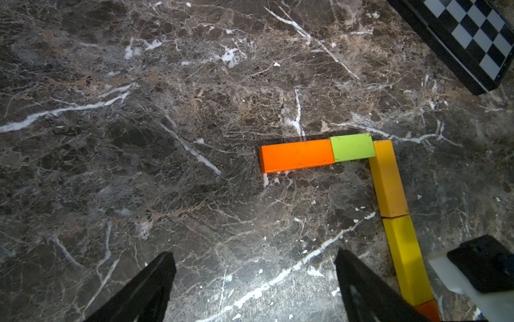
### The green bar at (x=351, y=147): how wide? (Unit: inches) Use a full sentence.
The true width of the green bar at (x=351, y=147) is 1.2 inches.

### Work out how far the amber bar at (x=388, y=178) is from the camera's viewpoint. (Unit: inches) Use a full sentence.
Seen from the camera, the amber bar at (x=388, y=178) lies at a depth of 9.0 inches.

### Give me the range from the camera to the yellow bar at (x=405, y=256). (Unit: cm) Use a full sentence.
Measured from the camera, the yellow bar at (x=405, y=256) is 21.3 centimeters away.

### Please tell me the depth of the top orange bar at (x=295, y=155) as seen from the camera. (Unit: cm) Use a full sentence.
The top orange bar at (x=295, y=155) has a depth from the camera of 21.0 centimeters.

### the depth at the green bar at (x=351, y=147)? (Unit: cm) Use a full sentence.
The range from the camera to the green bar at (x=351, y=147) is 22.6 centimeters.

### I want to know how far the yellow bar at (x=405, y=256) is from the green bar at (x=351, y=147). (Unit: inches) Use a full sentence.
The straight-line distance between the yellow bar at (x=405, y=256) and the green bar at (x=351, y=147) is 5.3 inches.

